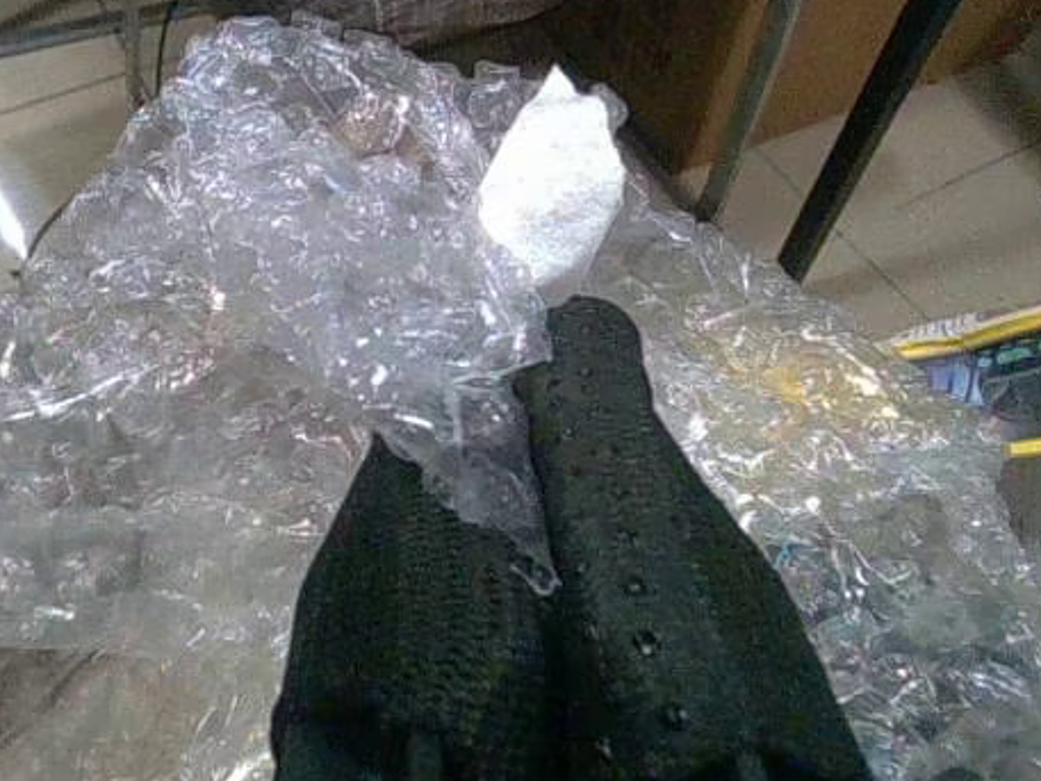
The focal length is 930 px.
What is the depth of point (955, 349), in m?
0.22
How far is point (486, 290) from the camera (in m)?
0.08
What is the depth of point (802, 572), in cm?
9.5
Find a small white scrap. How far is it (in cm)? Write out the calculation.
Position in the image: (550, 192)
Opposite edges: (494, 156), (613, 215)
Apparent span = √((613 - 494)² + (215 - 156)²) = 133 px
Real span ≈ 1.3 cm
Distance = focal length × real span / apparent span = 930 × 1.3 / 133 = 9.1 cm
